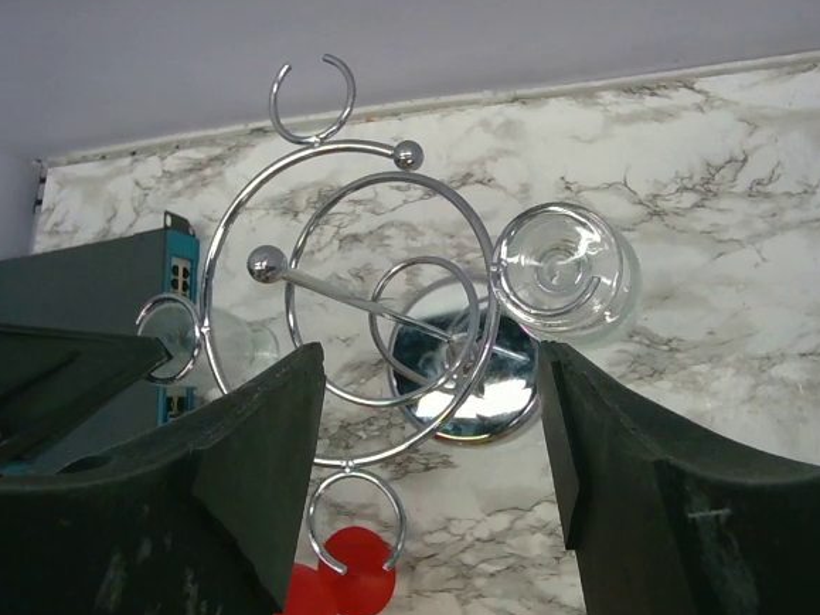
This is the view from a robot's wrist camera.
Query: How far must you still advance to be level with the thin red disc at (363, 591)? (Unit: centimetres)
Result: 2.3
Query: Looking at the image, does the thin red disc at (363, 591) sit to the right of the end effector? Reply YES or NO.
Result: NO
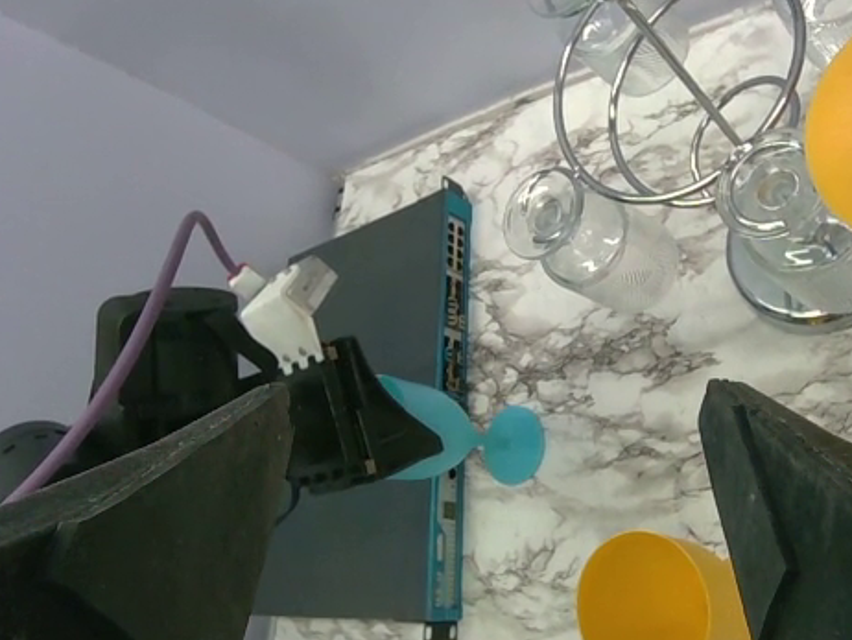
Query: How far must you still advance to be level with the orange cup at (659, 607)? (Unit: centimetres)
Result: 6.2
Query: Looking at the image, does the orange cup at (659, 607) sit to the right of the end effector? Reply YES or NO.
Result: YES
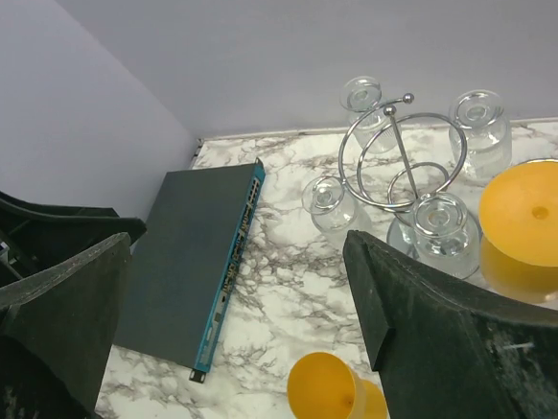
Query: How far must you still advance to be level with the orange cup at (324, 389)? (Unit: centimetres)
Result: 3.2
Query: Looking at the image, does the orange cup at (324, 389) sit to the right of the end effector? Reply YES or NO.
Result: YES
